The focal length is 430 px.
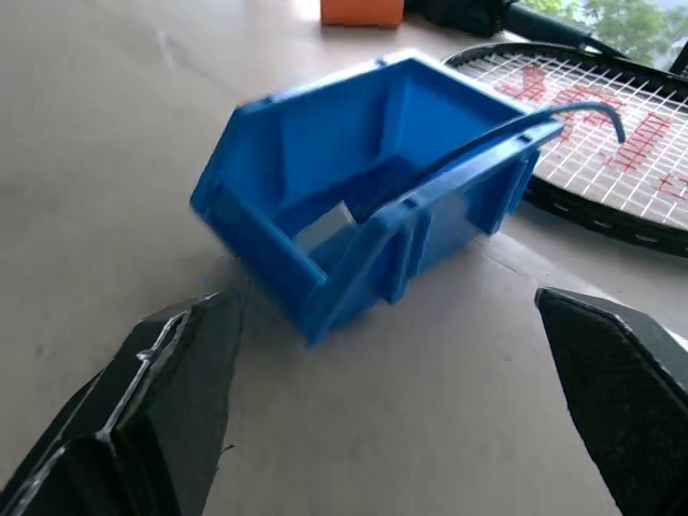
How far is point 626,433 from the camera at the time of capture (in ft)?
0.23

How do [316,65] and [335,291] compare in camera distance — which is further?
[316,65]

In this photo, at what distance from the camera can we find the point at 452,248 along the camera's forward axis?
24.9 cm

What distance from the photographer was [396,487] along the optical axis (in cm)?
17.3

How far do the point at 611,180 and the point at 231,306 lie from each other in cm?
31.7

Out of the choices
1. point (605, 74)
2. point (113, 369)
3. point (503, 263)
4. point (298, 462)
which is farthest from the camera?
point (605, 74)

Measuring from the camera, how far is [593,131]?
35.3 centimetres

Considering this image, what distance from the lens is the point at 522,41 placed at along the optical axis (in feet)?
1.63

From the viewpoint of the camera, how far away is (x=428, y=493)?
0.560 feet

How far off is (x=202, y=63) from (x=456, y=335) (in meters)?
0.37

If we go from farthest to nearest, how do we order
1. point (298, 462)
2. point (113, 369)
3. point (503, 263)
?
point (503, 263) > point (298, 462) > point (113, 369)

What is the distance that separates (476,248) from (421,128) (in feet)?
0.30

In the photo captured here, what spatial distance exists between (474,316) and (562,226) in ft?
0.34

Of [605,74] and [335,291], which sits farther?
[605,74]

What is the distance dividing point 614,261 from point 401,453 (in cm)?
17.9

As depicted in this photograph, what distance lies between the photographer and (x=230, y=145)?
0.22 m

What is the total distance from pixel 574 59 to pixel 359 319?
397mm

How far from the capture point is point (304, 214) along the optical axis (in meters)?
0.27

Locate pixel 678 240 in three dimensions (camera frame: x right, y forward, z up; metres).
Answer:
(0.211, 0.259, 0.011)

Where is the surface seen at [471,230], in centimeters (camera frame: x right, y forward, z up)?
(7.9, 25.0, 1.6)

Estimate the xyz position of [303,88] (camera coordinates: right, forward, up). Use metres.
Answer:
(-0.019, 0.237, 0.095)

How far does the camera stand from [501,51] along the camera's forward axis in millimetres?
452

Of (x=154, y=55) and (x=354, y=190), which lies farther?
(x=154, y=55)
